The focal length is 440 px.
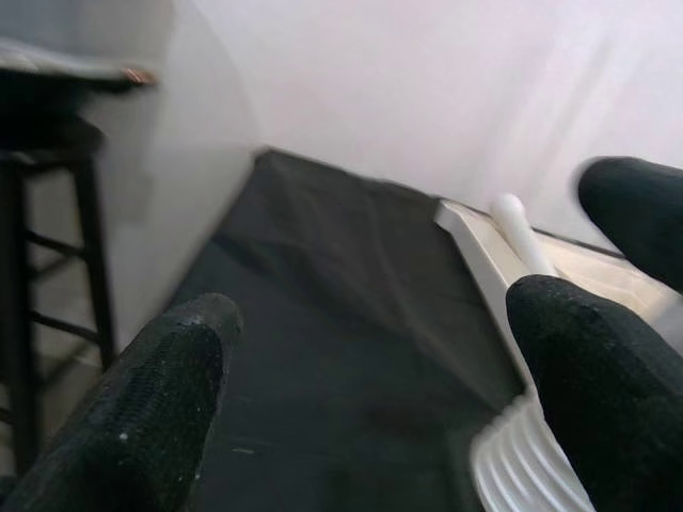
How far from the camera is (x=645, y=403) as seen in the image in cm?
6.1

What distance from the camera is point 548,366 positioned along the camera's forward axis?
8.3cm

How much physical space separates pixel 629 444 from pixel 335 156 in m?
0.793

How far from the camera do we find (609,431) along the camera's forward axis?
0.067 metres

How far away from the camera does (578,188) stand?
10.3 centimetres

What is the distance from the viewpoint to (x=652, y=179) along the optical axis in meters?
0.088

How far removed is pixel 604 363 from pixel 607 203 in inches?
1.49

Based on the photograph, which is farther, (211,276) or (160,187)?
(160,187)

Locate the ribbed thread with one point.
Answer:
[523, 465]

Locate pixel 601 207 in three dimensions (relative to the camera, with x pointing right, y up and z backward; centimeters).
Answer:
(5.4, 1.0, -9.2)

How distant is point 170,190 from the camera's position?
33.73 inches

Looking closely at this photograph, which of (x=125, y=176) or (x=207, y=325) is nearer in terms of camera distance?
(x=207, y=325)

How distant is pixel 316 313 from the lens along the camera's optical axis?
391 mm

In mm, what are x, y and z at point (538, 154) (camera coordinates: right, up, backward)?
(360, 188, -809)

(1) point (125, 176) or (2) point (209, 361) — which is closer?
(2) point (209, 361)

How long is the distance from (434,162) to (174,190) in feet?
1.677

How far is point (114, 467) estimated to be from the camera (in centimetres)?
5.7

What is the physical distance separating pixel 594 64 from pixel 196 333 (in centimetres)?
86.8
